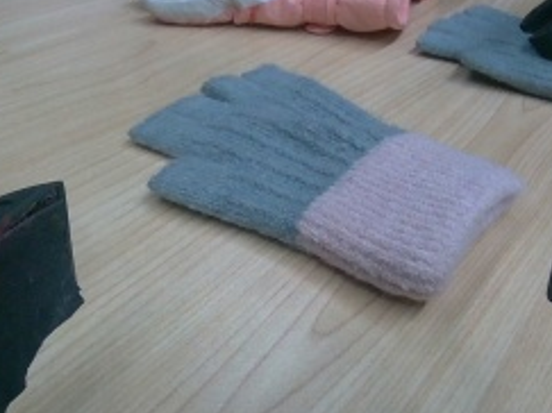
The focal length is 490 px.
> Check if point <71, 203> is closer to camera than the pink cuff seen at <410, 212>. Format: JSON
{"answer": false}
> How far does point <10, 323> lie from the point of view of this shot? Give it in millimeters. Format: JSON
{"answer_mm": 72}
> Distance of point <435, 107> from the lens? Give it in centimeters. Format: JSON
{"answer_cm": 26.4}
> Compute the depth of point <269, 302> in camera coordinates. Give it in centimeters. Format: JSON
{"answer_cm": 16.2}
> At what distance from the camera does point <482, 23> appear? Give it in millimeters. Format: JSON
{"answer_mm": 337}
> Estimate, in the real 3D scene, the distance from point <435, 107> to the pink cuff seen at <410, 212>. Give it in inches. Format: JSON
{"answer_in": 4.6}
